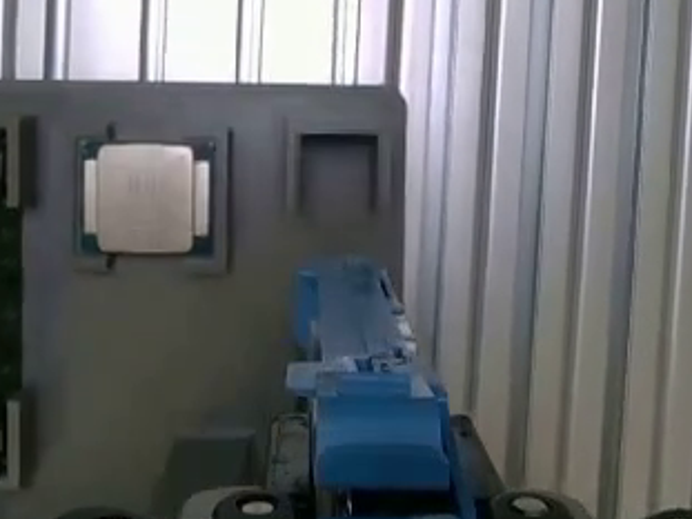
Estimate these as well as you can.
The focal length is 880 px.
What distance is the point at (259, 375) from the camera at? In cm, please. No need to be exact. 36 cm
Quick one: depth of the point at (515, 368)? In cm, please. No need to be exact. 37 cm
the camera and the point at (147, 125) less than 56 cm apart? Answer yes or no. Yes
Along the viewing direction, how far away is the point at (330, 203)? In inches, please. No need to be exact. 14 in
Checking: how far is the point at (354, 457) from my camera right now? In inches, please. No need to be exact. 5 in
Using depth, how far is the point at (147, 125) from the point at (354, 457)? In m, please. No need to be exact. 0.25 m
